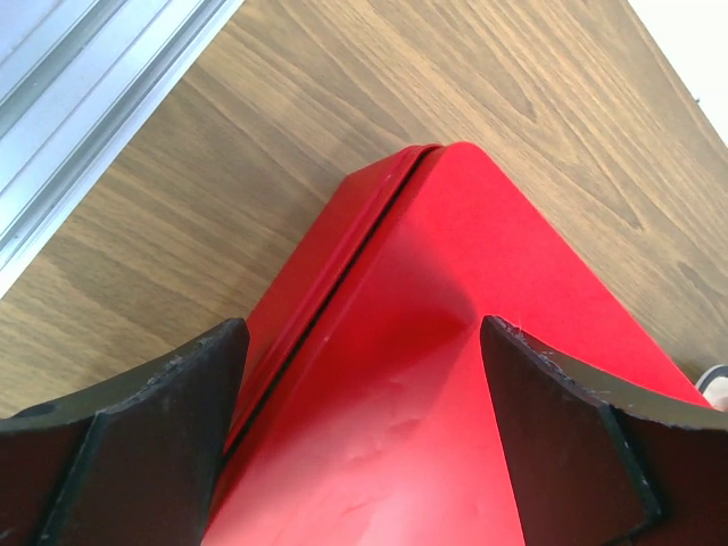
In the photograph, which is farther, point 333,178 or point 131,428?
point 333,178

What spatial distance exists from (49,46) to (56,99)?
0.87 inches

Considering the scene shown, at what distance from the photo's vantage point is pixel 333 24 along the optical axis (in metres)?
0.214

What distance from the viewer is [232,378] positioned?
0.136m

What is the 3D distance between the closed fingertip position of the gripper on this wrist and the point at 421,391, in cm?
3.2

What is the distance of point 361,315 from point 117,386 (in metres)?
0.071

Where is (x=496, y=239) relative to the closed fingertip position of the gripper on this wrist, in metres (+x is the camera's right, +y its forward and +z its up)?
(0.050, 0.012, 0.029)

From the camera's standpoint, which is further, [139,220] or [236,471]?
[139,220]

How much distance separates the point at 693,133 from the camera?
1.107ft

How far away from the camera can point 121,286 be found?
0.577 ft

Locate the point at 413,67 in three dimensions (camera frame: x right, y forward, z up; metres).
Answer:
(0.026, 0.232, 0.105)

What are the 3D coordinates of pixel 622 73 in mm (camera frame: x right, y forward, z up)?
(177, 302, 134)

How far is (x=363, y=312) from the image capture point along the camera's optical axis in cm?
14.1

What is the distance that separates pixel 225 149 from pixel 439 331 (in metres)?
0.120

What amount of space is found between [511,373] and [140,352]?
143mm

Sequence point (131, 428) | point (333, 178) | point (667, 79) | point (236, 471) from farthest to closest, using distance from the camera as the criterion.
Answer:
point (667, 79) > point (333, 178) > point (236, 471) > point (131, 428)

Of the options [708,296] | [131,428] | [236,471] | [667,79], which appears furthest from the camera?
[708,296]

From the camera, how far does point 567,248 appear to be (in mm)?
176

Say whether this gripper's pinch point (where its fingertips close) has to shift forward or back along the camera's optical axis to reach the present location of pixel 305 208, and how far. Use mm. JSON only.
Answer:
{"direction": "forward", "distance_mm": 59}

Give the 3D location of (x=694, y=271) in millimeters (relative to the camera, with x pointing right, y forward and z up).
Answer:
(256, 340, -2)

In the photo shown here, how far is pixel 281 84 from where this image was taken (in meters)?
0.203

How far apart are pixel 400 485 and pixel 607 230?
9.22 inches

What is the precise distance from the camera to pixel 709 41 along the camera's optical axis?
12.89 inches

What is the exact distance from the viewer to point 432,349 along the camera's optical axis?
0.152m

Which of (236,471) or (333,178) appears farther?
(333,178)

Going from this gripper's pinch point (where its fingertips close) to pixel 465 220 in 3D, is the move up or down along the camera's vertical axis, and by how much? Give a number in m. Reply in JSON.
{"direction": "up", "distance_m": 0.035}

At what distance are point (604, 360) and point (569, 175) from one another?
5.59 inches
